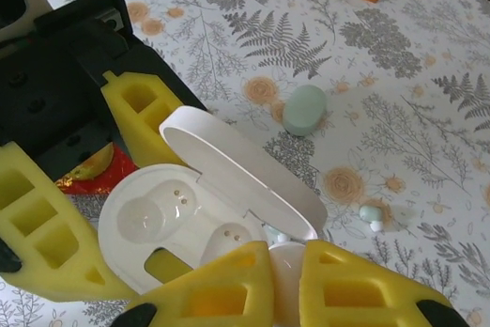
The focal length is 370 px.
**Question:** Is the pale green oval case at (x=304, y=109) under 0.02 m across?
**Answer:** no

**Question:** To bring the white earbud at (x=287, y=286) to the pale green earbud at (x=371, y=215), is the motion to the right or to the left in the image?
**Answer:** right

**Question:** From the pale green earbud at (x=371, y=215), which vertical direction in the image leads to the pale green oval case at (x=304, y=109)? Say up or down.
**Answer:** up

